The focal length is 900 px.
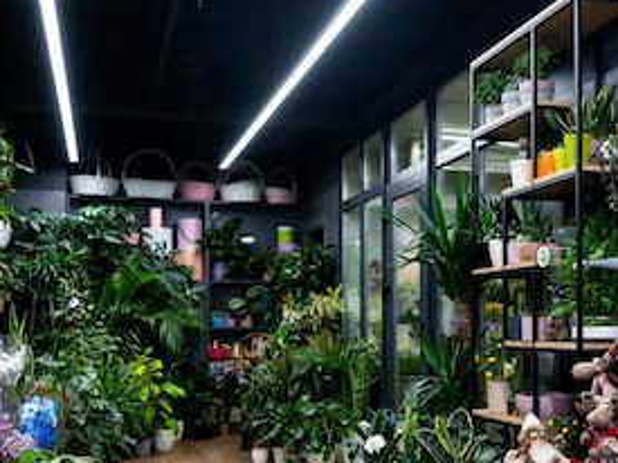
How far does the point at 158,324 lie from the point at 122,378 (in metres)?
1.27

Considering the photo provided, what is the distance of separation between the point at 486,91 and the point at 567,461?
211 cm

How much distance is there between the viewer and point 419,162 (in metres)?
6.63

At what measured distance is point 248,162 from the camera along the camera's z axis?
1076 cm

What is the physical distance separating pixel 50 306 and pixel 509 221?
4.50 metres

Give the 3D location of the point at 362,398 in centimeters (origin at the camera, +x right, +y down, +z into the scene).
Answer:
(42, 131, 701)

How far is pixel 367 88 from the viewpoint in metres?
7.71

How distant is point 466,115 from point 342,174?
2.95 metres

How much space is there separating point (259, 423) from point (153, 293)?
1.84 metres

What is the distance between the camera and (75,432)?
6171mm

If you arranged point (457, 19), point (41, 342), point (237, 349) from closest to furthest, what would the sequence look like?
point (457, 19)
point (41, 342)
point (237, 349)

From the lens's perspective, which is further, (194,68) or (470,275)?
(194,68)

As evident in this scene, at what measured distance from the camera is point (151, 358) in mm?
8475

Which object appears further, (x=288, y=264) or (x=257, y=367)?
(x=288, y=264)

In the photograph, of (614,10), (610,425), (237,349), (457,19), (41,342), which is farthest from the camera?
(237,349)

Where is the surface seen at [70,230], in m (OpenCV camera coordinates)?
(-2.10, 0.01, 8.55)

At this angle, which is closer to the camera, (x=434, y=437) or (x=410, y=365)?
(x=434, y=437)

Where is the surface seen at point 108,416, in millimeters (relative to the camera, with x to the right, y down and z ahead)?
(-1385, 1311, 6540)

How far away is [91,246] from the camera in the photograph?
8682 mm

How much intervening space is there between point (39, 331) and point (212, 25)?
9.03ft

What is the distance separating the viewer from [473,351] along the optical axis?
15.7 feet

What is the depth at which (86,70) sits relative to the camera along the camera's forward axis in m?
8.56

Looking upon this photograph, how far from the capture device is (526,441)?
3328mm
